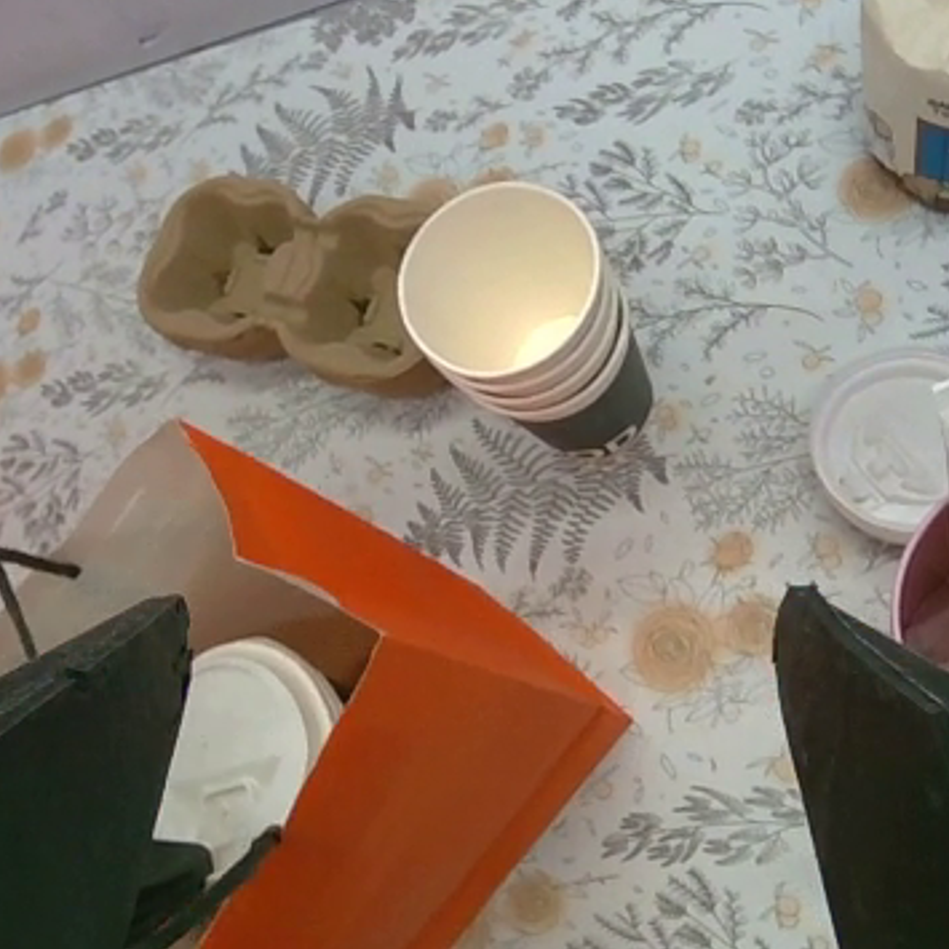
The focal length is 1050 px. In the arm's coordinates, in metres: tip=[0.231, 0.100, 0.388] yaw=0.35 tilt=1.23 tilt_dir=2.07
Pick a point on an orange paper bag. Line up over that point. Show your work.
Orange paper bag: at (474, 731)
Spot straight below the gripper: (795, 780)
Offset right in the image ≈ -0.087 m
Offset up in the image ≈ 0.008 m
Image right, in the arm's axes = (cos(yaw), sin(yaw)) = (cos(0.35), sin(0.35)) = (0.939, 0.343)
Image up, in the arm's axes = (-sin(yaw), cos(yaw)) = (-0.343, 0.939)
Move = offset right × image right + offset up × image up = -0.087 × (0.939, 0.343) + 0.008 × (-0.343, 0.939) = (-0.084, -0.022) m
Goal = tip + move = (0.231, 0.100) + (-0.084, -0.022) = (0.147, 0.078) m
Length of the move = √((-0.084)² + (-0.022)²) = 0.087 m
Lined up before moving (within 0.02 m)? 0.087 ≥ 0.02, so no
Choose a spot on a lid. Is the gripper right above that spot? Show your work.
Lid: at (878, 453)
Spot straight below the gripper: (795, 780)
Offset right in the image ≈ 0.053 m
Offset up in the image ≈ 0.145 m
Image right, in the arm's axes = (cos(yaw), sin(yaw)) = (cos(0.35), sin(0.35)) = (0.939, 0.343)
Image up, in the arm's axes = (-sin(yaw), cos(yaw)) = (-0.343, 0.939)
Move = offset right × image right + offset up × image up = 0.053 × (0.939, 0.343) + 0.145 × (-0.343, 0.939) = (0.000, 0.154) m
Goal = tip + move = (0.231, 0.100) + (0.000, 0.154) = (0.231, 0.254) m
Length of the move = √(0.000² + 0.154²) = 0.154 m
Lined up (within 0.02 m)? 0.154 ≥ 0.02, so no
